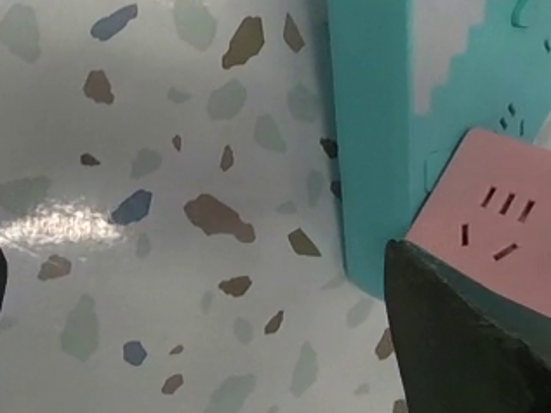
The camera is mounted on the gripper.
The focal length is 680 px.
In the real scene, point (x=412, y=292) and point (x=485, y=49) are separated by 123 millimetres, point to point.
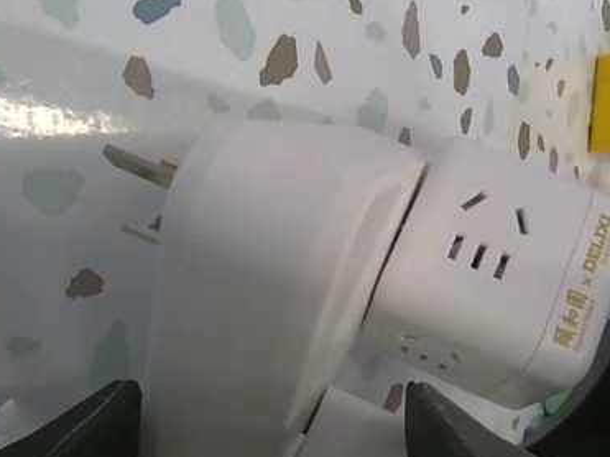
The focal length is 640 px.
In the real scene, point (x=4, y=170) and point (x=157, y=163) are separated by 41 millimetres, point to point.
